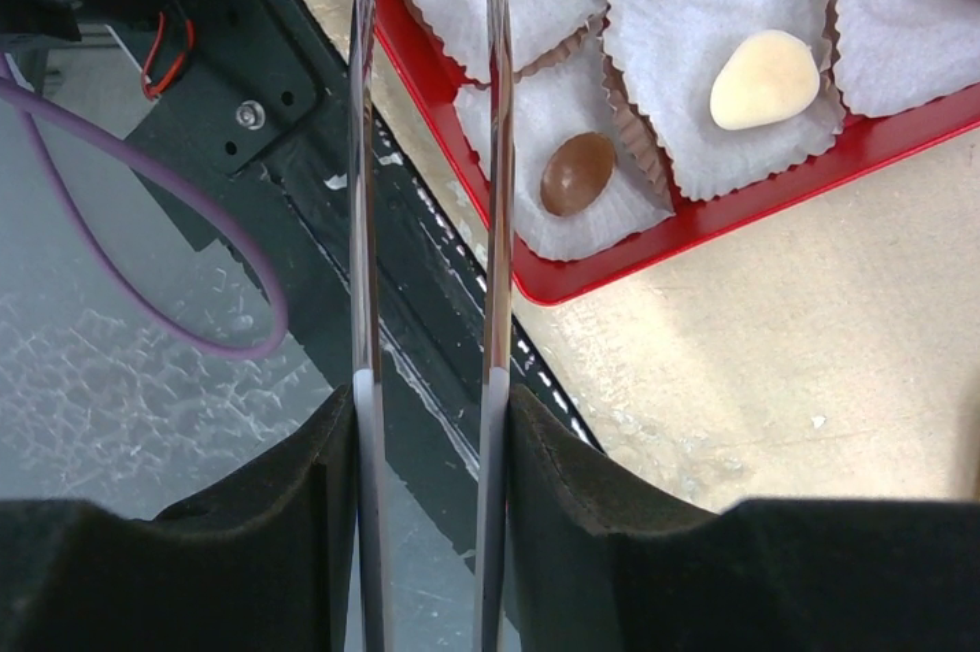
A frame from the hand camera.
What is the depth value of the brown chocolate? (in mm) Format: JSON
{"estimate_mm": 235}
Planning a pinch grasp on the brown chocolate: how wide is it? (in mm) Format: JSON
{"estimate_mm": 25}
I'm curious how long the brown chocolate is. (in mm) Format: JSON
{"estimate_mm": 36}
